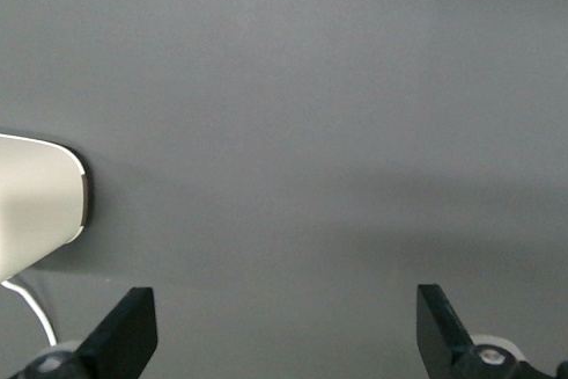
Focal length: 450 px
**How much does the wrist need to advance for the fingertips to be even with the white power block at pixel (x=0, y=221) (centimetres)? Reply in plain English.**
About 26.4 centimeters along the axis.

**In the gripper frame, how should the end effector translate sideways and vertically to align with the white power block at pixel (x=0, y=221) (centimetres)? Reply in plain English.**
The gripper should go 29.6 centimeters left and 3.5 centimeters down.

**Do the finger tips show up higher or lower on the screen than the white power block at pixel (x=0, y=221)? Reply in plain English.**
In the picture, the finger tips appear lower than the white power block at pixel (x=0, y=221).

